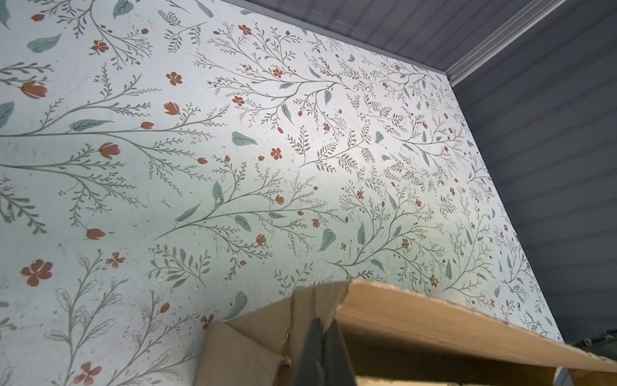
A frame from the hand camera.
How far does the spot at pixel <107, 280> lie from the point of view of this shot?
about 8.7 in
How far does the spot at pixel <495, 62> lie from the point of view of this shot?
about 27.2 in
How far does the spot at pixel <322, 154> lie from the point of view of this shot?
about 15.1 in
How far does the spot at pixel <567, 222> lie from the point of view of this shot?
about 22.9 in
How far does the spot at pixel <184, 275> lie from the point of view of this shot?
about 9.8 in
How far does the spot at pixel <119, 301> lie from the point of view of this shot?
about 8.7 in
